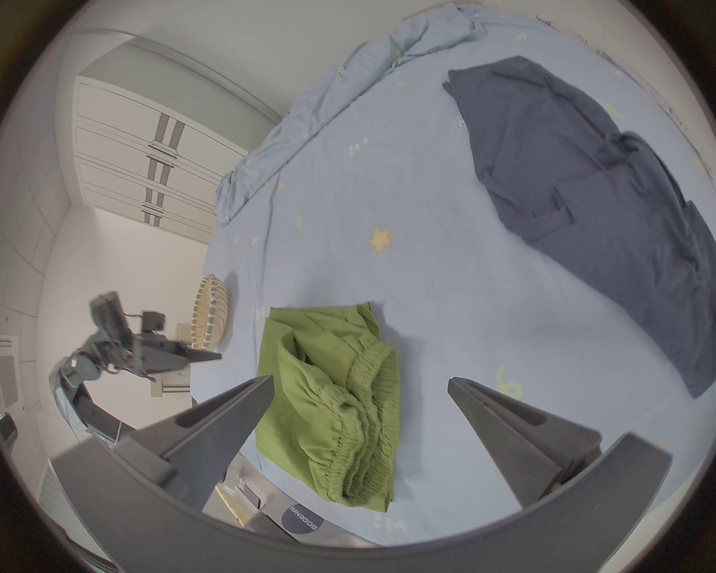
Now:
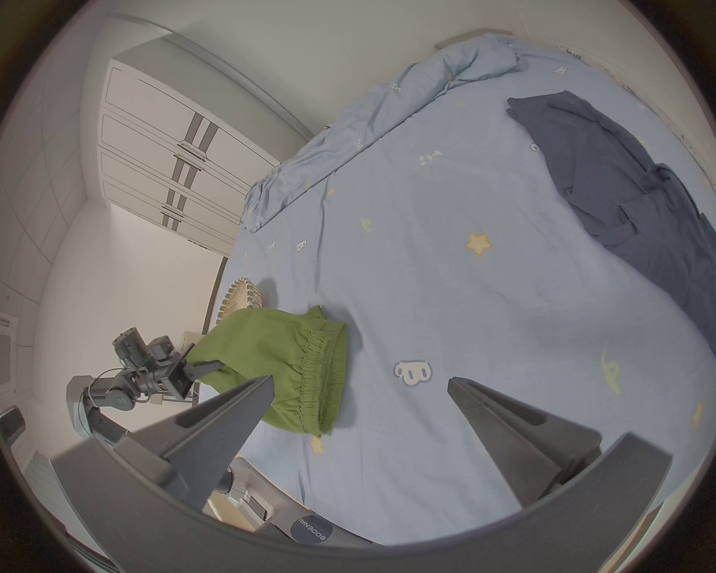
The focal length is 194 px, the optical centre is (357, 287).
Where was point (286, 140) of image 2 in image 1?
[256, 128]
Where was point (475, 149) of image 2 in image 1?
[400, 133]
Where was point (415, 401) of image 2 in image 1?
hidden
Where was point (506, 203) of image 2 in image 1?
[415, 193]
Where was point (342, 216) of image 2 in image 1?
[283, 212]
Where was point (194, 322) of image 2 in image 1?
[185, 313]
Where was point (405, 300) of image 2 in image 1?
[317, 297]
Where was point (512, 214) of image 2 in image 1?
[418, 206]
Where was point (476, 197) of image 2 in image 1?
[387, 189]
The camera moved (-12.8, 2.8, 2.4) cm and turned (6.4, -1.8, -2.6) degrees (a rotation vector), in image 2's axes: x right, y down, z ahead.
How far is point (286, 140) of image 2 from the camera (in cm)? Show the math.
Same point in image 1: (256, 128)
Lens distortion: too large to triangulate
Depth by eye: about 117.3 cm
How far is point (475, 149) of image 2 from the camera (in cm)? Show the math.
Same point in image 1: (400, 133)
Lens distortion: too large to triangulate
Depth by eye: about 28.5 cm
